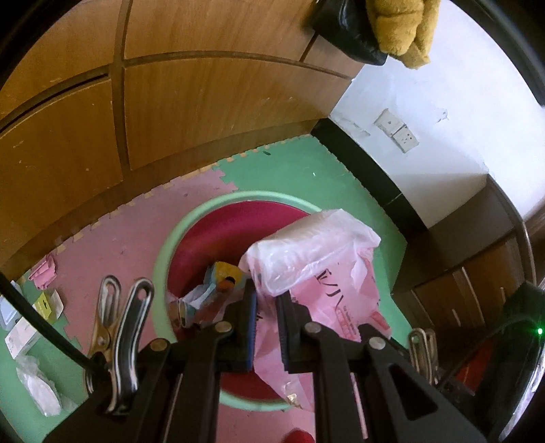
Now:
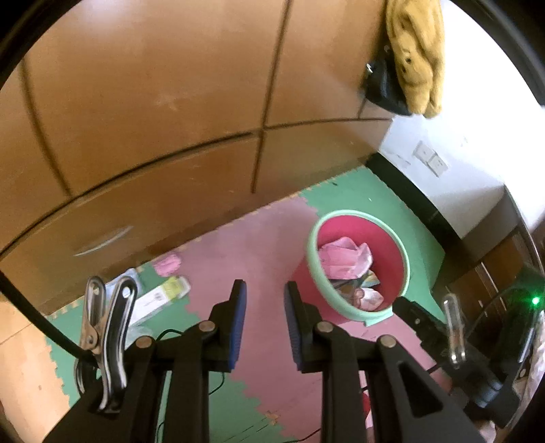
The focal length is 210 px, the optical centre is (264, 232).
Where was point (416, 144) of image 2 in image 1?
[379, 111]
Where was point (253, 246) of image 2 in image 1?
[140, 243]
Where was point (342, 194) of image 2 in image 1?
[276, 166]
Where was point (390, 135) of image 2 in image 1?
[345, 98]
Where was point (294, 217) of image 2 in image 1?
[202, 198]
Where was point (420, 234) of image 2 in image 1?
[378, 221]
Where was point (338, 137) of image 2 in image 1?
[269, 85]
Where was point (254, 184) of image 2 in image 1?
[127, 155]
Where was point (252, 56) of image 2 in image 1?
out of view
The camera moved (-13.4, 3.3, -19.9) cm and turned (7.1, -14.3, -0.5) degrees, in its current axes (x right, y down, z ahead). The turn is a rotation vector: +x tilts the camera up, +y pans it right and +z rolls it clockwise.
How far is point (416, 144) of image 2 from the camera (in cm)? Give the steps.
Match in image 1: (379, 111)
Lens distortion: too large to triangulate
Estimated depth ~ 75.5 cm
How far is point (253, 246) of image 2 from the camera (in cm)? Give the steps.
Match in image 1: (140, 243)
Lens distortion: too large to triangulate
Estimated depth ~ 65.3 cm
